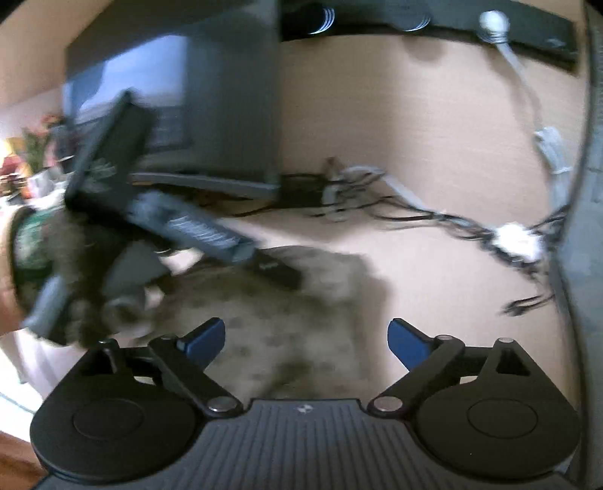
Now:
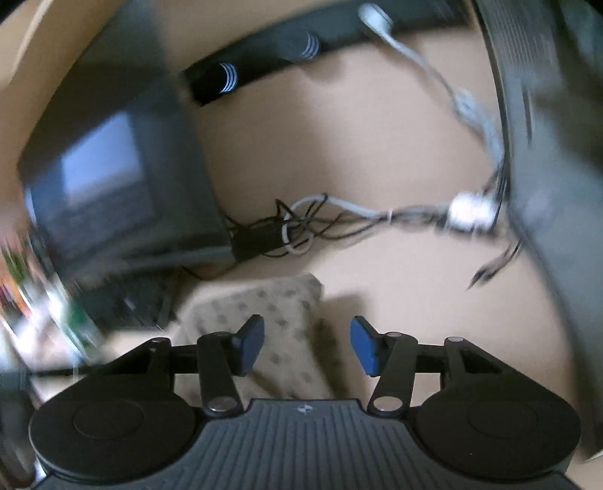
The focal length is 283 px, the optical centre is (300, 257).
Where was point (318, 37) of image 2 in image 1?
[431, 17]
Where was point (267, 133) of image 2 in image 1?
[343, 90]
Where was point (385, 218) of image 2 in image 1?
[434, 216]
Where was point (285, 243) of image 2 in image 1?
[324, 205]
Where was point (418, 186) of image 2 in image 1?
[475, 197]
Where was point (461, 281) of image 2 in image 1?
[491, 305]
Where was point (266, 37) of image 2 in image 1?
out of view
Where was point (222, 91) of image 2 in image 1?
[313, 33]
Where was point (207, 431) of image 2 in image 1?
on the gripper
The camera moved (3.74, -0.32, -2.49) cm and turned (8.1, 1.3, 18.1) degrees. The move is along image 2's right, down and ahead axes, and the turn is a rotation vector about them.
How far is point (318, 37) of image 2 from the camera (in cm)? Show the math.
In image 1: (431, 17)
Lens distortion: too large to triangulate
Depth ≈ 31.8 cm
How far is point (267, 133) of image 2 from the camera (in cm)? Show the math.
In image 1: (343, 90)
Lens distortion: too large to triangulate
Depth ≈ 44.1 cm
